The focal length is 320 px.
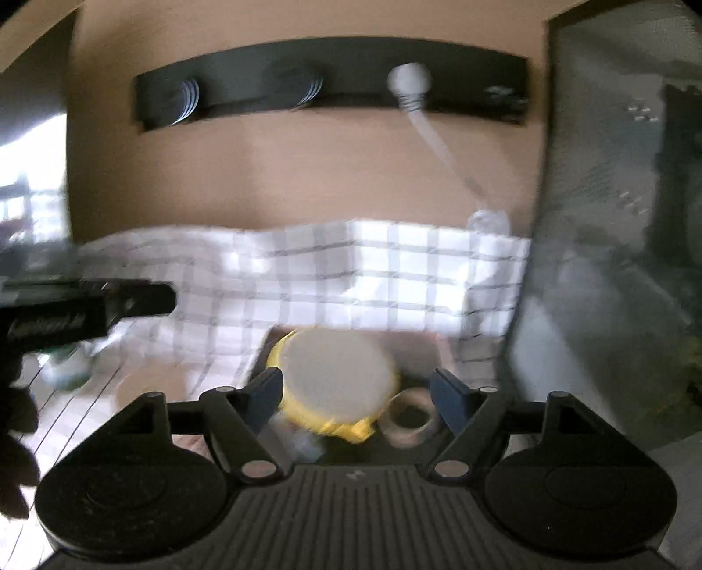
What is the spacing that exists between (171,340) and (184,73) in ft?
1.138

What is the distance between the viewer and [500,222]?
1.050 ft

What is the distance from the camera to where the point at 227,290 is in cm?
41.9

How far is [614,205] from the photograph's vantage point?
17.7 centimetres

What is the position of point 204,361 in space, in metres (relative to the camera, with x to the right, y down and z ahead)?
(-0.195, 0.085, 0.389)

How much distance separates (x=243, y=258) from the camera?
1.237ft

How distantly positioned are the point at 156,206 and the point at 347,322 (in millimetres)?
317

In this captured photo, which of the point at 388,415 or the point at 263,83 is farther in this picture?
the point at 263,83

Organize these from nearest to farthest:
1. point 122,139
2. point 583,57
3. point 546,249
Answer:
point 583,57
point 546,249
point 122,139

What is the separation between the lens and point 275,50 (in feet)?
0.914

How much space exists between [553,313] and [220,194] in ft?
1.322

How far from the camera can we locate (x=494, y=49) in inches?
10.16

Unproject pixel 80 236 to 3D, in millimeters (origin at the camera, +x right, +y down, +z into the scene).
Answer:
(-470, -100, 413)

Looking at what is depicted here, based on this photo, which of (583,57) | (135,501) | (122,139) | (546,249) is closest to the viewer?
(135,501)

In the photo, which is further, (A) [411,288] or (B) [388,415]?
(A) [411,288]

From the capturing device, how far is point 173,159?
0.362 m

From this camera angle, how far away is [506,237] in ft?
1.057

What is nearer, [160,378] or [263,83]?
[263,83]

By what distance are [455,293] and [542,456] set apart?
1.105 feet

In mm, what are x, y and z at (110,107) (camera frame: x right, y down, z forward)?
(-354, -273, 319)

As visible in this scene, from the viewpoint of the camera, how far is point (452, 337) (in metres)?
0.409

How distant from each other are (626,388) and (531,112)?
0.302m

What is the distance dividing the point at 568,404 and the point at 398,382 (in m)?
0.229
